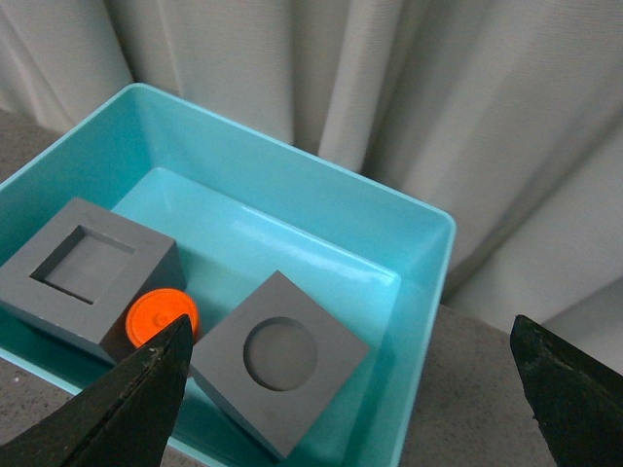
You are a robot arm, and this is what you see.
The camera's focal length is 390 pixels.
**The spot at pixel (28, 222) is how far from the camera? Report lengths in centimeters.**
approx. 29.8 centimeters

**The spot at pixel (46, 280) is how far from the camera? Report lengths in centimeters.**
approx. 27.0 centimeters

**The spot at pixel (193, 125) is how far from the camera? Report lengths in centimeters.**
approx. 35.7 centimeters

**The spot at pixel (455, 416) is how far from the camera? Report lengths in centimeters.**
approx. 33.1 centimeters

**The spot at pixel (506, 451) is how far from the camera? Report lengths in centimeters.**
approx. 32.2 centimeters

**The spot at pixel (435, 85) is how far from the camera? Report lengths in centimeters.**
approx. 26.8 centimeters

